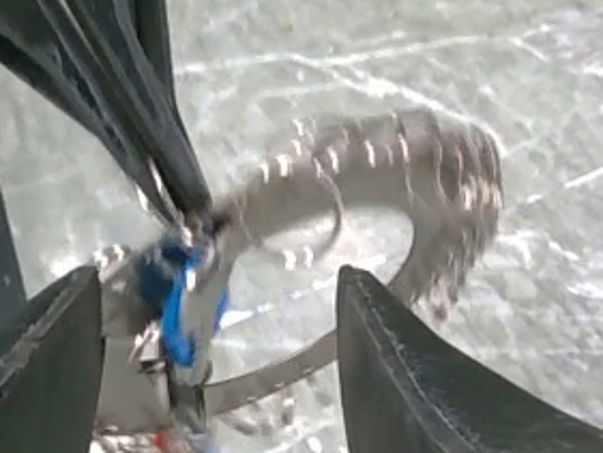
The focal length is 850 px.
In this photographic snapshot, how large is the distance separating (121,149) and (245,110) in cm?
39.8

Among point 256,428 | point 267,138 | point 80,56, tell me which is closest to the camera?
point 80,56

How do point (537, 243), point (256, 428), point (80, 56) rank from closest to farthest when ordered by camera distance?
point (80, 56) → point (256, 428) → point (537, 243)

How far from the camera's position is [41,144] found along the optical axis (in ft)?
1.866

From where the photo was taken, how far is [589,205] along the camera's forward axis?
51.4 cm

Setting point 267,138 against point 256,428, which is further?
point 267,138

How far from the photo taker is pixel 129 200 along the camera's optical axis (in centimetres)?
54.5

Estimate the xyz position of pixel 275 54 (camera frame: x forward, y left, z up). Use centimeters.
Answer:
(58.2, 1.8, 11.9)

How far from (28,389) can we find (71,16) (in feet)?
0.295

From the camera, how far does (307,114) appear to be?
558 mm

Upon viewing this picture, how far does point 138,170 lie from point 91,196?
1.272 feet

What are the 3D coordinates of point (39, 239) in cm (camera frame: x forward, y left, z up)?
(53.7, 17.0, -0.8)

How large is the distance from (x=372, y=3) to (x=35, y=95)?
24.8 centimetres

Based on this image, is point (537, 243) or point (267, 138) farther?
point (267, 138)

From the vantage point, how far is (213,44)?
1.937ft

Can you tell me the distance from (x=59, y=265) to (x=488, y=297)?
0.863 feet

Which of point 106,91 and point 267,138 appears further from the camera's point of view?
point 267,138

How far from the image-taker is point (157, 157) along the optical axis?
175mm

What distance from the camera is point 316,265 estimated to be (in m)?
0.509

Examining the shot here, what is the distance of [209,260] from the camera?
18.2cm

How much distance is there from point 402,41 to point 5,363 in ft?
1.676

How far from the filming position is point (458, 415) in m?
0.084

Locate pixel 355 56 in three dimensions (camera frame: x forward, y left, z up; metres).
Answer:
(0.574, -0.036, 0.116)
